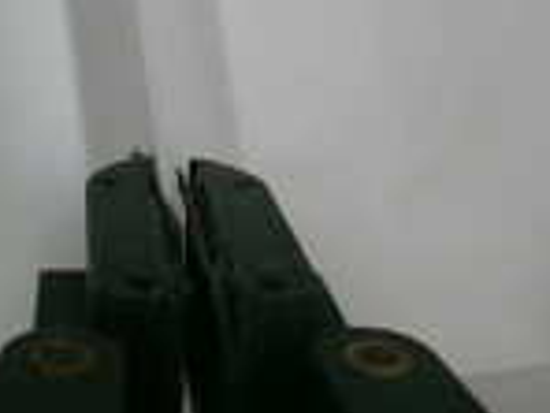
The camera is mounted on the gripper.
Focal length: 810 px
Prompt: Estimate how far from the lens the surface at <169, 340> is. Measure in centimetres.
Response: 8.0 centimetres.

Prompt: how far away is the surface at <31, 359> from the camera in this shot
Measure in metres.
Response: 0.070 metres.

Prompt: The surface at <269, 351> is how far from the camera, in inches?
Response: 3.2 inches.

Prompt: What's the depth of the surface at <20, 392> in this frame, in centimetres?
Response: 6.6 centimetres.

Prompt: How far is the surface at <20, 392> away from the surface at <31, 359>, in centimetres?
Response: 0.5 centimetres.

